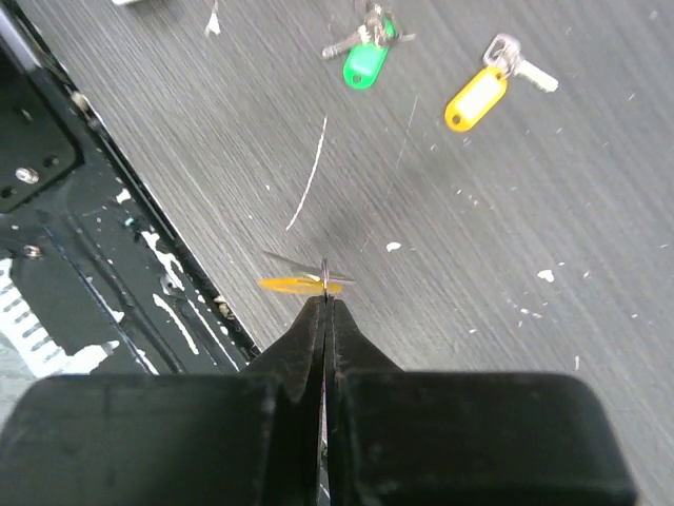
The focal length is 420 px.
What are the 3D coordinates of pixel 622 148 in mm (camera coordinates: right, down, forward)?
(196, -74, 275)

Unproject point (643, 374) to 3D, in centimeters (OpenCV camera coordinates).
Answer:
(21.7, 8.1, 28.4)

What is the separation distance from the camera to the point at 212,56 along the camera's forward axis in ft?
0.893

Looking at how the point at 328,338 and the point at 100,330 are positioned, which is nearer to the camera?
the point at 328,338

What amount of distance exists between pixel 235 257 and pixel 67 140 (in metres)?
0.132

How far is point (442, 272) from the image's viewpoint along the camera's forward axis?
0.280 m

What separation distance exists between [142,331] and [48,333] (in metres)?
0.064

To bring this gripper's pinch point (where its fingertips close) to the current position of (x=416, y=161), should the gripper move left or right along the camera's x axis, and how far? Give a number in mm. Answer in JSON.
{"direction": "right", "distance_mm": 59}

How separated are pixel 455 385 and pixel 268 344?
0.848ft

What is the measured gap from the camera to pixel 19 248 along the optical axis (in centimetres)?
27.5

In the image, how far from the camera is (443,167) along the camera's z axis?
276 mm

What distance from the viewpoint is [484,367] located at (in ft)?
0.930

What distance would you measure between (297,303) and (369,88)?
151mm

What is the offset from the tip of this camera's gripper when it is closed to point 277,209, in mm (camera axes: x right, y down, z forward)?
(-34, -50, 128)

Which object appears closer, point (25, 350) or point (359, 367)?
point (359, 367)

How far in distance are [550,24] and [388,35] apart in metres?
0.108

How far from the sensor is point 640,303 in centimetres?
28.1

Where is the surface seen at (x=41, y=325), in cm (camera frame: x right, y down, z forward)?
(-19.8, 4.6, 27.9)

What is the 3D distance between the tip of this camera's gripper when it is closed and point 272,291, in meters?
0.137

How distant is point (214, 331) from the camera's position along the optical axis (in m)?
0.282

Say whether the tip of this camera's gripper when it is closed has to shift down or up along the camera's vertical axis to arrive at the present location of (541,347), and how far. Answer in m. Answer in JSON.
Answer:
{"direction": "down", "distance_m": 0.044}

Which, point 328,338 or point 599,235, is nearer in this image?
point 328,338

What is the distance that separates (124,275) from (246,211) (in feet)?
0.309

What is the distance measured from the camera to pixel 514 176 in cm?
27.6

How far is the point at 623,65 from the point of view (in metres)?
0.273
